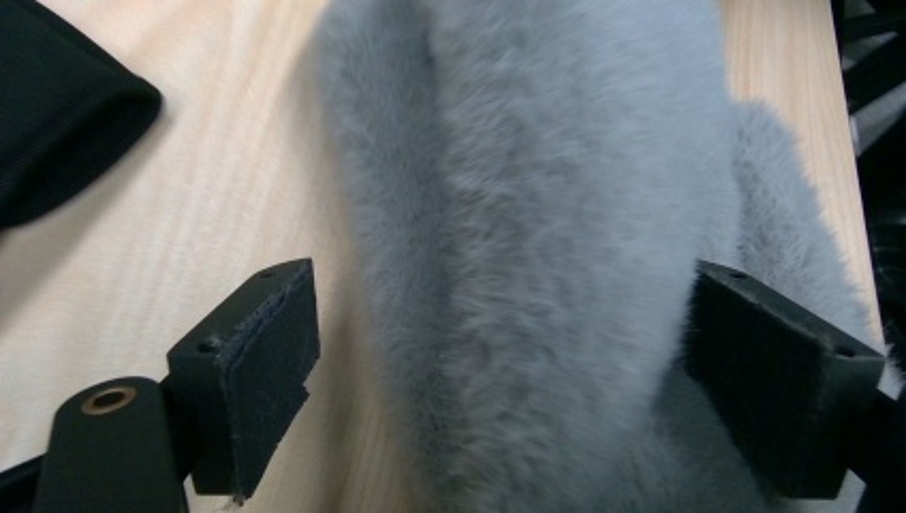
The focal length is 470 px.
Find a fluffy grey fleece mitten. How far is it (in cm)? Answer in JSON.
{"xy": [560, 167], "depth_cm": 7.8}
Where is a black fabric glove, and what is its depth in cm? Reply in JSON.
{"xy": [80, 107], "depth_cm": 10.4}
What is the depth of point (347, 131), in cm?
13.1
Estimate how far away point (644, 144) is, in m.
0.082
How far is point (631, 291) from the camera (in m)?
0.078
